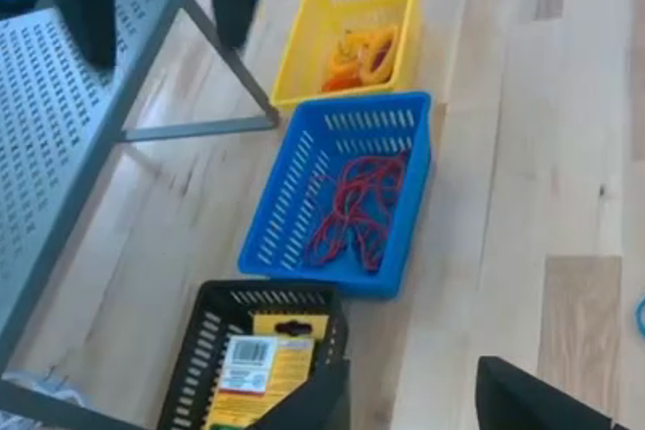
how far do the fingers have to go forward to get to the blue basket at <345, 129>
Report lengths in inches.
Answer:
13.5 inches
left shift needed to align gripper with the yellow pack at <266, 364>? True or false?
Answer:
True
How far to the side of the end effector does the blue basket at <345, 129> lie? Report lengths in inches.
Answer:
1.3 inches to the left
Along the approach direction, how far must the gripper still advance to reach the yellow pack at <266, 364>? Report lengths in inches.
Answer:
8.9 inches
Tell me the up/down offset of the blue basket at <345, 129> relative to the end effector's line of sight in the wrist image. Report lengths in inches.
Answer:
1.3 inches up
